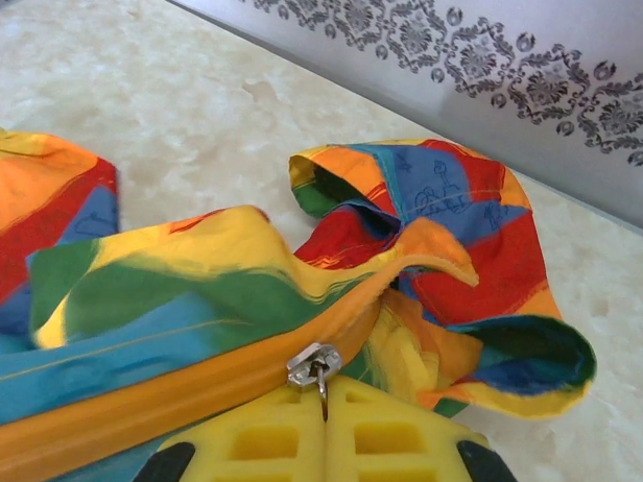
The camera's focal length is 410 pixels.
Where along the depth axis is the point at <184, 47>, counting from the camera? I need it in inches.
18.5
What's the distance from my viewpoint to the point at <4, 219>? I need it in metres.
0.339
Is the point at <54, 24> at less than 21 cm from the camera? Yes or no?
no
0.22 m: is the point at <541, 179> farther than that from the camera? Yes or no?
yes
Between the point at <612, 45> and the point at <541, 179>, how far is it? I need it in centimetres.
12.6
